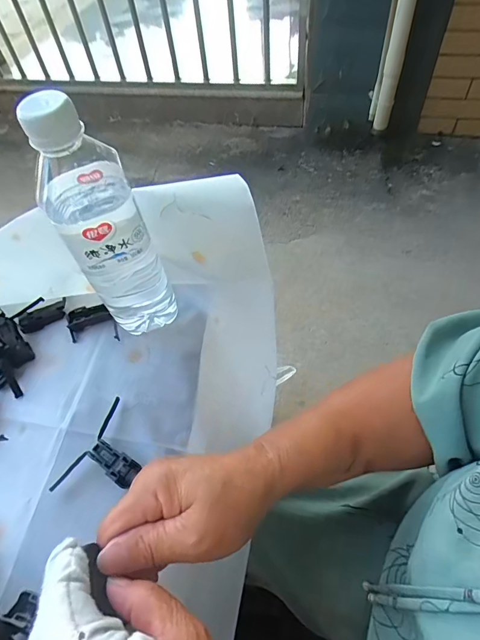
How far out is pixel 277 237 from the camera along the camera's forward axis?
1208mm

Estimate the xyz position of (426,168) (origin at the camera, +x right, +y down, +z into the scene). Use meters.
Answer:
(0.617, -0.503, 1.299)

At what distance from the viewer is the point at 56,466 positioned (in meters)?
0.32

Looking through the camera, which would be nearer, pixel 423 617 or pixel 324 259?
pixel 423 617

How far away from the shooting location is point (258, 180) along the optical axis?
1.38 m

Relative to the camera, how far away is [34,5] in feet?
4.77

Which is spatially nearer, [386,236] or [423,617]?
[423,617]

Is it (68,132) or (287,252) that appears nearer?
(68,132)

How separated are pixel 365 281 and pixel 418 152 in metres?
0.62

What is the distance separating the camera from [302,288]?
42.50 inches

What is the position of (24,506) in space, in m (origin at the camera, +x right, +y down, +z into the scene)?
(-0.169, 0.146, 0.307)

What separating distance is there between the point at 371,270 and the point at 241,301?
0.81 meters

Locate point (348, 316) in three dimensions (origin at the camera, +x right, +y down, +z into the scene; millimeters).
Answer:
(277, -10, 1003)

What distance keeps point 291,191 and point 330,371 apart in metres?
0.69

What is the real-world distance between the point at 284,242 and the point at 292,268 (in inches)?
4.53

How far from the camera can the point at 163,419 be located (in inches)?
13.23

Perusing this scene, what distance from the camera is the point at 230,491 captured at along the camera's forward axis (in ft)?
0.75

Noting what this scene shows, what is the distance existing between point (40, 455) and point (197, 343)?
6.41 inches

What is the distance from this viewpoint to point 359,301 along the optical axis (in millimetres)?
1031

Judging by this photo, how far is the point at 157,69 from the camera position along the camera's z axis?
158.7 cm

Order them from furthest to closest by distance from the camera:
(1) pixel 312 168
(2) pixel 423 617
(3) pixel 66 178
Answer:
(1) pixel 312 168
(3) pixel 66 178
(2) pixel 423 617

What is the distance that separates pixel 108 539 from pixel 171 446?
0.11 metres

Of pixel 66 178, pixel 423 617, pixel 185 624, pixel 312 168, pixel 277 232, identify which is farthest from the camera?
pixel 312 168
